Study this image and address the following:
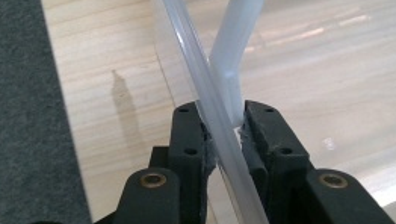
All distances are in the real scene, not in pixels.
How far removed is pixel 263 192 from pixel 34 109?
0.833 meters

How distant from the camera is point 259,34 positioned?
0.199 m

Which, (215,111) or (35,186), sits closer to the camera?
(215,111)

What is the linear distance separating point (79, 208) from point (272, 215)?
75.4cm

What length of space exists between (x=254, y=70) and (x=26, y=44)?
82.3cm

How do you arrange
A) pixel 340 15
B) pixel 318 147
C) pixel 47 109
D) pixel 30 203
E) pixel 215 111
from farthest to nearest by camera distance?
pixel 47 109, pixel 30 203, pixel 340 15, pixel 318 147, pixel 215 111

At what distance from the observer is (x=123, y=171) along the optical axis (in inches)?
6.77

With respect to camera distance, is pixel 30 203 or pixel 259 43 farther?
pixel 30 203

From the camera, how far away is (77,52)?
18.7 centimetres

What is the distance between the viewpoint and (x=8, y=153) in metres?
0.771

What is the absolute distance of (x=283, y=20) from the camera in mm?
203

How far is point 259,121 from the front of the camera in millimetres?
96

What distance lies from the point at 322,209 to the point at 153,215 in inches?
1.33

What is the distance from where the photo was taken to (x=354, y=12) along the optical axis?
0.684 feet

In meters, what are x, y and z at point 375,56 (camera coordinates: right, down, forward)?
(0.109, -0.034, 0.201)

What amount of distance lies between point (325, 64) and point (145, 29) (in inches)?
4.30

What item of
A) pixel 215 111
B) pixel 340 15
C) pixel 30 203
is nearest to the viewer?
pixel 215 111

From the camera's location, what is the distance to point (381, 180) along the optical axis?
7.14 inches

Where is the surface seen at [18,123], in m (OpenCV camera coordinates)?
(-0.435, 0.028, 0.791)

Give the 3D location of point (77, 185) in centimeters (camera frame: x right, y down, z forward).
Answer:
(-28.1, 17.2, 76.3)

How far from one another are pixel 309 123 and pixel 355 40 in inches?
2.51

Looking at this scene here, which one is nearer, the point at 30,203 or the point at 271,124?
the point at 271,124

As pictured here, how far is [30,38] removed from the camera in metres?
0.850
